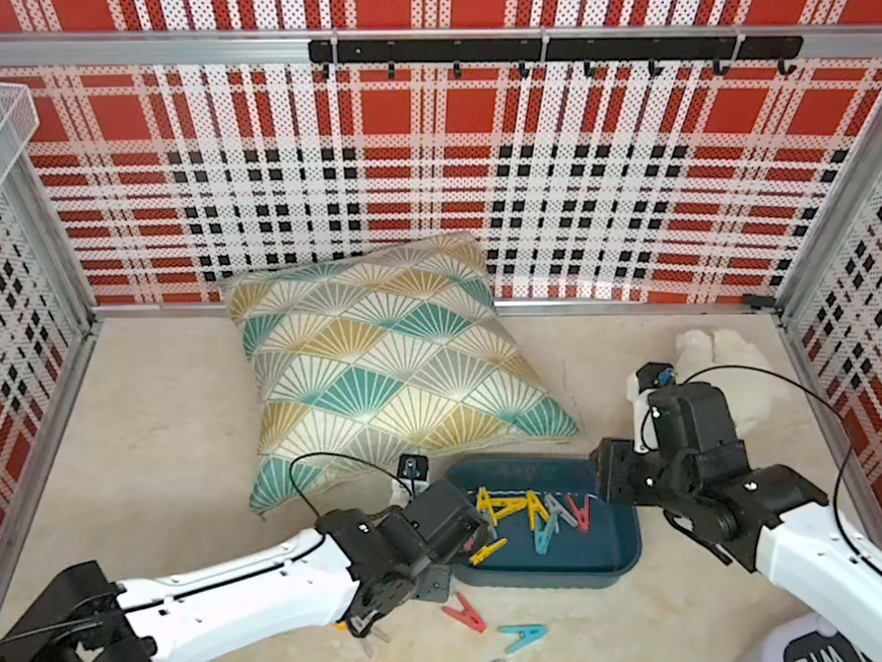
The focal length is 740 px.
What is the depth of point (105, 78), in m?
0.958
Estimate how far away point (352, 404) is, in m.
0.932
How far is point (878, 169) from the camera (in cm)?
103.5
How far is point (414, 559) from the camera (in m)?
0.645
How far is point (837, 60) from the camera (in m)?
0.961
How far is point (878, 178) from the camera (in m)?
1.044
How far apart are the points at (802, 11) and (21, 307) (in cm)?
112.7
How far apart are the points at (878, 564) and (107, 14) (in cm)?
97.6
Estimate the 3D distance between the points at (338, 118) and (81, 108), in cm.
34.4
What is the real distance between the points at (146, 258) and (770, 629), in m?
1.035
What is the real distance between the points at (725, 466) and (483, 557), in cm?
38.3
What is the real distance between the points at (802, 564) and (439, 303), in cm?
59.1
